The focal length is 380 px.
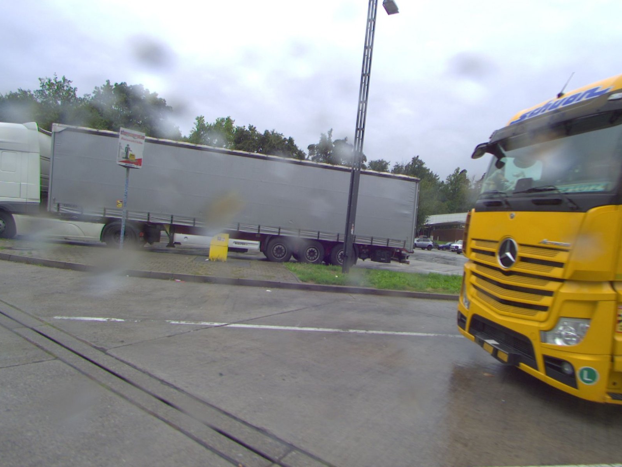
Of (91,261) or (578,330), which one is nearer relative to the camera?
(578,330)

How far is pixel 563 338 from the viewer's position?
3.76 meters

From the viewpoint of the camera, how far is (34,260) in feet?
30.4

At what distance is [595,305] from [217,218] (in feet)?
41.1

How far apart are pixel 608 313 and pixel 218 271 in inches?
330

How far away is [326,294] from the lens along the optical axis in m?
9.26

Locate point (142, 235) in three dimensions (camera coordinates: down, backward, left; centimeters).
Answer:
(8, -1627, 703)

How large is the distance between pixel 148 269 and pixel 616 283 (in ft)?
29.2

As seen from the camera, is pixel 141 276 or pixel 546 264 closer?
pixel 546 264

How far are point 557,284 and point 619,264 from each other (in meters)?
0.56

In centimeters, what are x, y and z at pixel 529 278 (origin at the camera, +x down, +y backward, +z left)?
(49, -423, -245)

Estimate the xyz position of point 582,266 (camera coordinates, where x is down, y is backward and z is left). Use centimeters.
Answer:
(31, -358, -259)

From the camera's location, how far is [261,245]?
15965 mm

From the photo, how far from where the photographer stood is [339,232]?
1527 centimetres

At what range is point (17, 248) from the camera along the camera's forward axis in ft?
35.2

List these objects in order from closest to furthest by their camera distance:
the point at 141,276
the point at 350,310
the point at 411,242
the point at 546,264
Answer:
the point at 546,264 < the point at 350,310 < the point at 141,276 < the point at 411,242

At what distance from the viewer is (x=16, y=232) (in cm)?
1319

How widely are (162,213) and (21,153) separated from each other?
4781 mm

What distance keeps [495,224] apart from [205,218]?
1132 centimetres

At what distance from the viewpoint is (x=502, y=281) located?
183 inches

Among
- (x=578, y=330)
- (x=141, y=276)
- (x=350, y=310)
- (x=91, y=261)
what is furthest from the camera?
(x=91, y=261)

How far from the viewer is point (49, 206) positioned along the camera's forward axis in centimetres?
1338

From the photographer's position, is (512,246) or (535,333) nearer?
(535,333)
